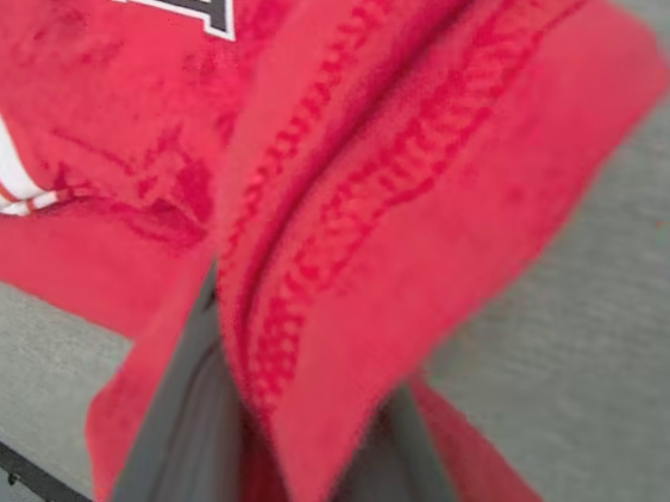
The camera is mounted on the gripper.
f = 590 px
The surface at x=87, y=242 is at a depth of 219 mm.
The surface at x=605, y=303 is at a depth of 168 mm.
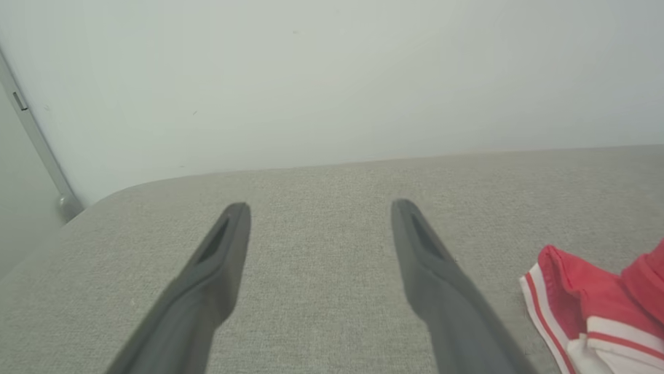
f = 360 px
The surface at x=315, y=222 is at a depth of 359 mm.
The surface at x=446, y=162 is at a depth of 452 mm.
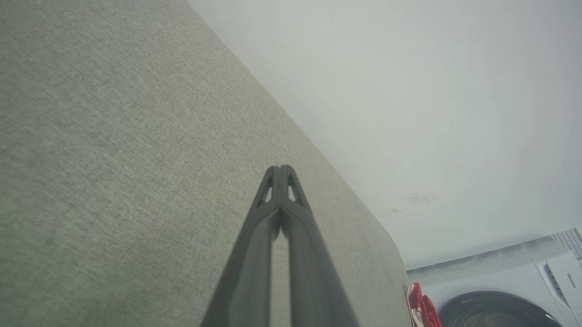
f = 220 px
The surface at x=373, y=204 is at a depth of 871 mm.
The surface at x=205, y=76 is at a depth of 265 mm.
